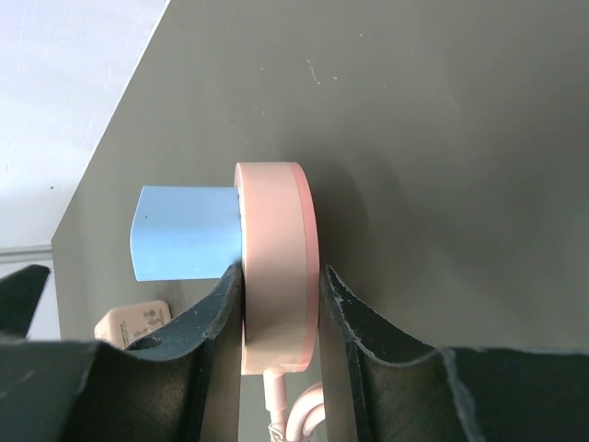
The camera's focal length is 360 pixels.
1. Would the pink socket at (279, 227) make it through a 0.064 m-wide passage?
yes
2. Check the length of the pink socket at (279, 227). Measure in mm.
Around 90 mm, longest side.
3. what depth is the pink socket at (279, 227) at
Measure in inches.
Close to 5.4 in.
